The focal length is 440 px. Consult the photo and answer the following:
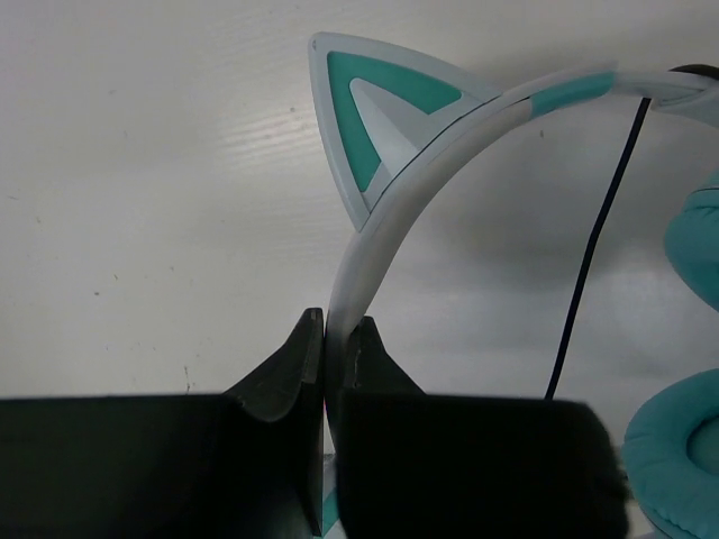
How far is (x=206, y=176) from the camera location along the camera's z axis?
29.5 centimetres

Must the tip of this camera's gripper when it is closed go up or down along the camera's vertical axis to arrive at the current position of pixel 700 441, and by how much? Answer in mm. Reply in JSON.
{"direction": "down", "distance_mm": 44}

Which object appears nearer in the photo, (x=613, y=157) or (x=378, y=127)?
(x=378, y=127)

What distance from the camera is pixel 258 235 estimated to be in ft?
0.992

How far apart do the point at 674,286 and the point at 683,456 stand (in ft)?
0.467

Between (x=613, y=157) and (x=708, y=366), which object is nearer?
(x=613, y=157)

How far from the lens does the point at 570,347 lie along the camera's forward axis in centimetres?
28.7

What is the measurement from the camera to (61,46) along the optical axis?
282 mm

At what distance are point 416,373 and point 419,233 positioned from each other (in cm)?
10.4

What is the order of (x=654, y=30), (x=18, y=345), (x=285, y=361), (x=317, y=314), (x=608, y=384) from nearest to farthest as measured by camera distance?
(x=285, y=361) → (x=317, y=314) → (x=654, y=30) → (x=608, y=384) → (x=18, y=345)

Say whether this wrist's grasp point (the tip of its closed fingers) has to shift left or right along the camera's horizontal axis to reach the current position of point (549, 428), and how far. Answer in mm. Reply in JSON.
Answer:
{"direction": "right", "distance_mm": 20}

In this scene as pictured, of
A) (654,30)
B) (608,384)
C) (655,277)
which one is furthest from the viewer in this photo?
(608,384)

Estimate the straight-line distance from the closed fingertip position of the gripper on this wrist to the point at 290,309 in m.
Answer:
0.175

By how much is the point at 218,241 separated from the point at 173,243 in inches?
1.41

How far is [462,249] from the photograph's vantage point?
279 mm

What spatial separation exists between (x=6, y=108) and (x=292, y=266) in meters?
0.229

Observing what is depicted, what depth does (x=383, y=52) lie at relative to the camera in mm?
114

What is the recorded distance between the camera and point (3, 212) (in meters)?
0.336

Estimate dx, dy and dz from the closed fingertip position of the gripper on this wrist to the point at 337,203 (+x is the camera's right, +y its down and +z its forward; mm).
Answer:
(-8, -62, 135)

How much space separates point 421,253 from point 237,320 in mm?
147

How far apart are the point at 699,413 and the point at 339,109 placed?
0.171 metres

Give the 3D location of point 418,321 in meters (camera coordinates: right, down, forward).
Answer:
(0.040, 0.033, 0.302)

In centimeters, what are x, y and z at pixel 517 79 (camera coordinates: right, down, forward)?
(8.6, -10.7, 24.0)

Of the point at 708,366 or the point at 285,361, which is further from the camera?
the point at 708,366

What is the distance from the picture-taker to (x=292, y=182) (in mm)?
285

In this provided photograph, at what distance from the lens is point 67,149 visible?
0.307m

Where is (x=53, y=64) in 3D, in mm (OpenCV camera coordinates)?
(-202, -138, 288)
